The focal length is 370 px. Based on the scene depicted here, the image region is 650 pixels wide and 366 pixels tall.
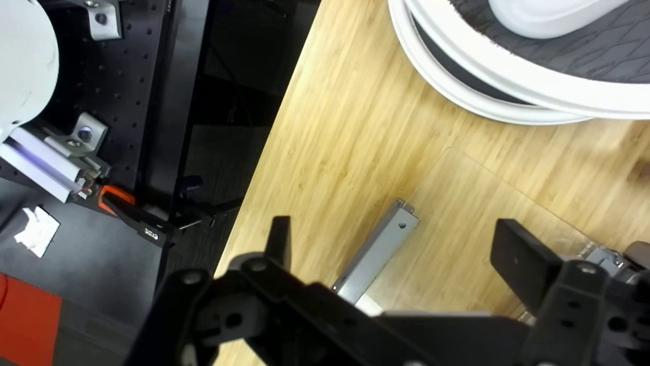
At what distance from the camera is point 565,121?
14.11 inches

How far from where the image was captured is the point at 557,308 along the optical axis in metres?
0.090

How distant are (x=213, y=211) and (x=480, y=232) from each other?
0.334 metres

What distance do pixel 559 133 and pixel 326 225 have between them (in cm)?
26.1

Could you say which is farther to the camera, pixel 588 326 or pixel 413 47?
pixel 413 47

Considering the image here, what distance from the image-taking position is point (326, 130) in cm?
42.5

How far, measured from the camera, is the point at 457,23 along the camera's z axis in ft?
0.714

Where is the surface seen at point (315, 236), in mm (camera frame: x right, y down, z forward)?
(-11, 61, 444)

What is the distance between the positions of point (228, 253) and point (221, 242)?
2.920 feet

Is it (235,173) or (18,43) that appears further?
(235,173)

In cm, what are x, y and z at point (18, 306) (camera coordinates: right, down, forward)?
(-119.7, 47.4, 145.5)

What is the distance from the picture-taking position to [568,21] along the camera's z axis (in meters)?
0.194

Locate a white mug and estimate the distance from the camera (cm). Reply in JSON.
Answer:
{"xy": [548, 21], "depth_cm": 19.4}

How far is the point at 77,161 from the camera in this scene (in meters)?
0.402

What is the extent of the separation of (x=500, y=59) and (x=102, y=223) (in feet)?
1.519

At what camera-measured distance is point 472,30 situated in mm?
216

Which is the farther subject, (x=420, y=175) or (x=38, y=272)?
(x=38, y=272)

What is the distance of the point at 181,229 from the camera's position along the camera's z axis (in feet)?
1.445
